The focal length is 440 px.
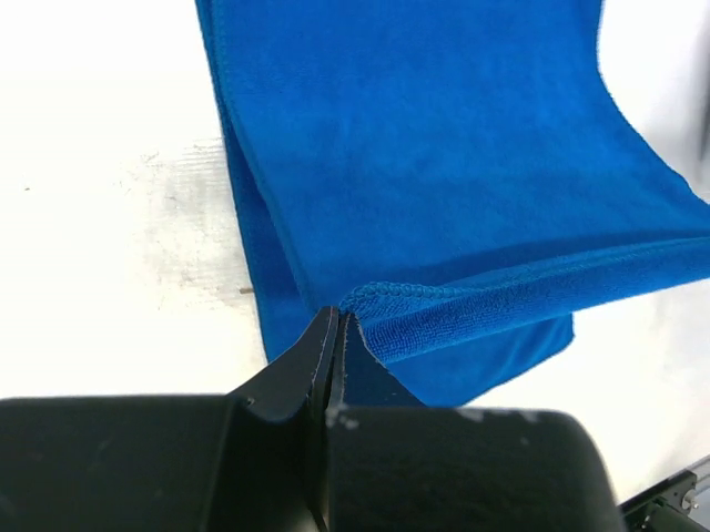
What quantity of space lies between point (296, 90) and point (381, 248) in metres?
0.10

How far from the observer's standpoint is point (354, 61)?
25.5 cm

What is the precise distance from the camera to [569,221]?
0.975 ft

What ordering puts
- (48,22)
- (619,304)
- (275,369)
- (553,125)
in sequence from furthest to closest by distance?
(619,304), (553,125), (48,22), (275,369)

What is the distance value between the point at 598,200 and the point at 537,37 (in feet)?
0.41

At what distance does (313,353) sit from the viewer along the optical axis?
102 millimetres

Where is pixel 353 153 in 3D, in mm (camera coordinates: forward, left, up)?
(262, 0, 70)

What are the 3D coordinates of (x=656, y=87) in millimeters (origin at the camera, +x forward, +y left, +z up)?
(388, -273, 166)

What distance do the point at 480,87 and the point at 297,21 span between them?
0.433 feet

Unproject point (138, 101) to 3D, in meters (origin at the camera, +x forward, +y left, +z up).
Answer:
(0.220, 0.109, 0.086)

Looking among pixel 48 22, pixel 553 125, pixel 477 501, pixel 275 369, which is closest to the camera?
pixel 477 501

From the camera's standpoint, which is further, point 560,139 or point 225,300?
point 560,139

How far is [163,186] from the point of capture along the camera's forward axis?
0.764ft

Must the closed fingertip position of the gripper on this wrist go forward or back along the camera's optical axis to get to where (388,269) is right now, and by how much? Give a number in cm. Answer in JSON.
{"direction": "forward", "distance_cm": 10.7}

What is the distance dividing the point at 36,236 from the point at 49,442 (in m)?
0.23

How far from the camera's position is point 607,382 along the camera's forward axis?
458 mm

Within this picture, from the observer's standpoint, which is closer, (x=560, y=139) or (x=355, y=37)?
(x=355, y=37)

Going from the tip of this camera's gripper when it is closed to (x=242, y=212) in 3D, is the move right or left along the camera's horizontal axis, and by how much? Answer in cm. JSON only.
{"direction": "left", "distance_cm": 5.8}

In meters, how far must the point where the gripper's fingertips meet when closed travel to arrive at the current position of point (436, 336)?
0.05

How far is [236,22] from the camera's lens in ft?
0.75

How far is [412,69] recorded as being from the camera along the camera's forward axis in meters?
0.27

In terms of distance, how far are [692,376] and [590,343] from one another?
0.22 metres

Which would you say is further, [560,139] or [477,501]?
[560,139]

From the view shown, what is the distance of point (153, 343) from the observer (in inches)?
9.78

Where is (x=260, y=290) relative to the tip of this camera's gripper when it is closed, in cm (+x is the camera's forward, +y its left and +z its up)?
(11.6, 5.1, 0.5)

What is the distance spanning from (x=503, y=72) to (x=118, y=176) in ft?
0.84

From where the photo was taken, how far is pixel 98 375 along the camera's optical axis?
239 mm
